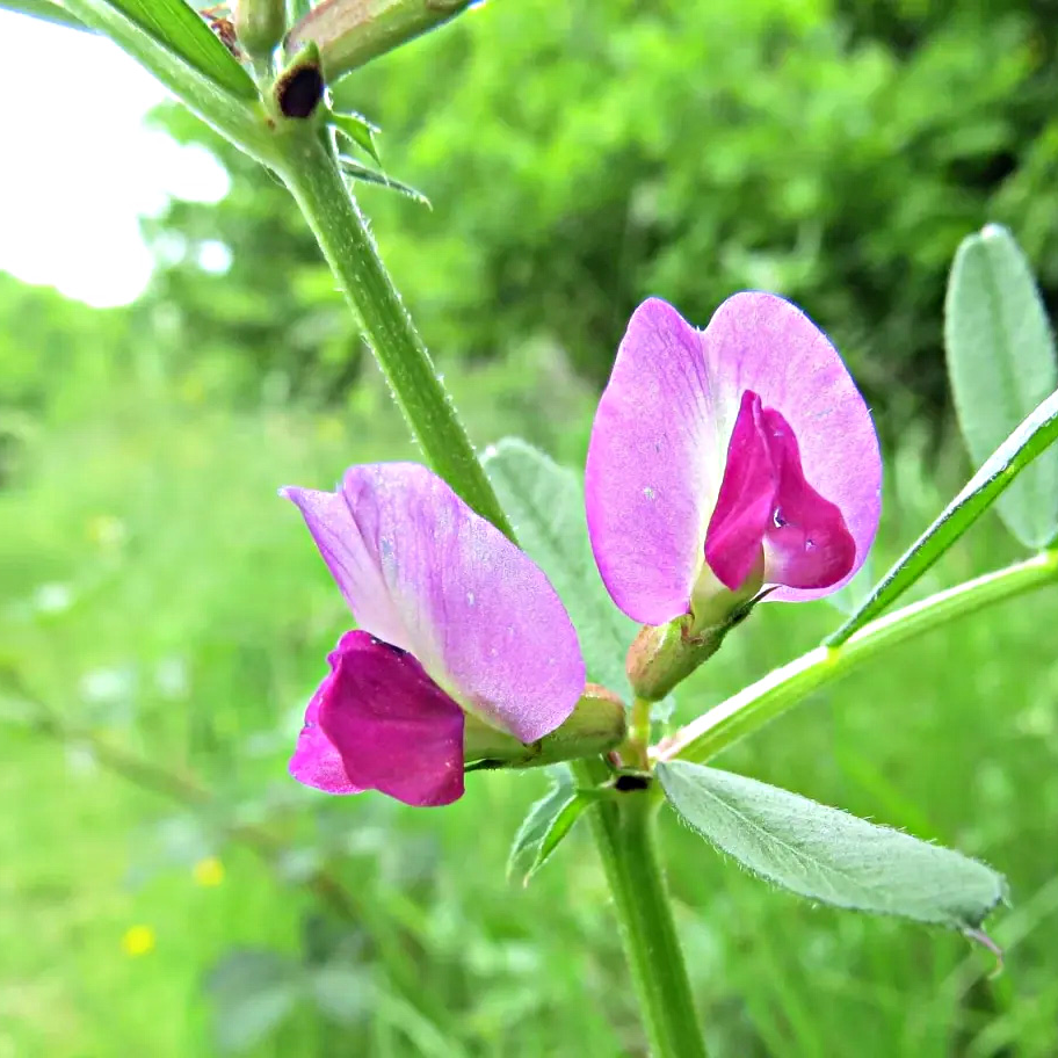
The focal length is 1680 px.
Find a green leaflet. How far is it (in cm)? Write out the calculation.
Location: (830, 849)
Endpoints: (657, 777), (994, 907)
Span in the image = √((994 − 657)² + (907 − 777)²) = 361 px
Real span ≈ 1.7 cm
Distance from the camera = focal length × real span ÷ span in the image = 1680 × 1.7 ÷ 361 = 7.9 cm
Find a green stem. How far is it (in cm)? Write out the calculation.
Location: (385, 320)
Endpoints: (294, 137), (508, 535)
Span in the image = √((508 − 294)² + (535 − 137)²) = 452 px
Real span ≈ 2.3 cm
Distance from the camera = focal length × real span ÷ span in the image = 1680 × 2.3 ÷ 452 = 8.5 cm
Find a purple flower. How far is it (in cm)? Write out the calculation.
Location: (426, 639)
Endpoints: (414, 464), (434, 803)
Span in the image = √((434 − 414)² + (803 − 464)²) = 340 px
Real span ≈ 1.7 cm
Distance from the camera = focal length × real span ÷ span in the image = 1680 × 1.7 ÷ 340 = 8.4 cm
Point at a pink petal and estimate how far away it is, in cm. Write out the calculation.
Location: (654, 465)
Endpoints: (646, 621), (662, 301)
Span in the image = √((662 − 646)² + (621 − 301)²) = 320 px
Real span ≈ 1.7 cm
Distance from the camera = focal length × real span ÷ span in the image = 1680 × 1.7 ÷ 320 = 8.9 cm
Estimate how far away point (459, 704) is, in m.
0.088
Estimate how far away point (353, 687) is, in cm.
8.5
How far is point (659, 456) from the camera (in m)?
0.087
